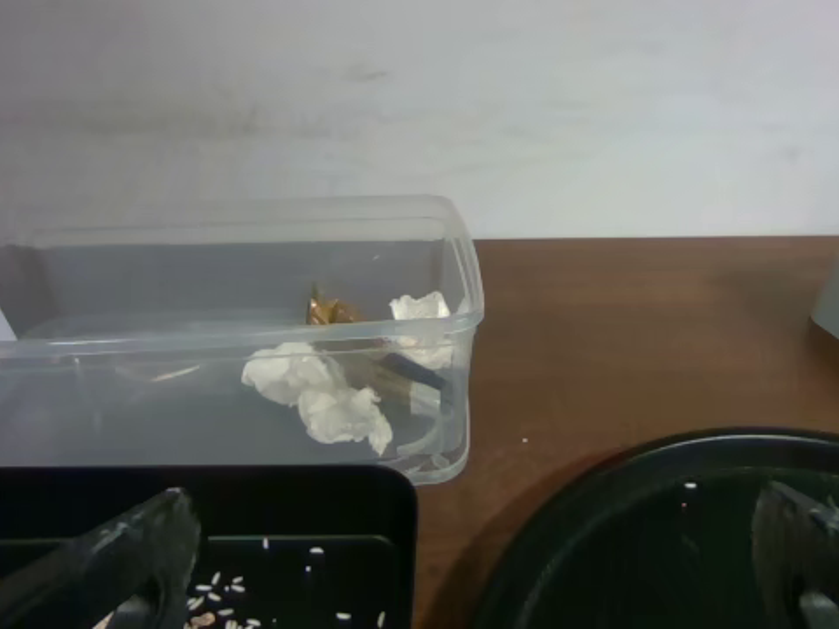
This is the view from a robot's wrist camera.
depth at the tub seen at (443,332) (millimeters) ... 273
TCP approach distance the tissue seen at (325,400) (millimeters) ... 173
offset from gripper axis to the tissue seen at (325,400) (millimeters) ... left: 79 and down: 96
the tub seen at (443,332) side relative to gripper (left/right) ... left
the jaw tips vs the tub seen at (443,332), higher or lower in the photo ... lower
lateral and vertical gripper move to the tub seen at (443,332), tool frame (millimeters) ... left: 17 and down: 55
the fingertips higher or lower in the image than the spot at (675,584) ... higher
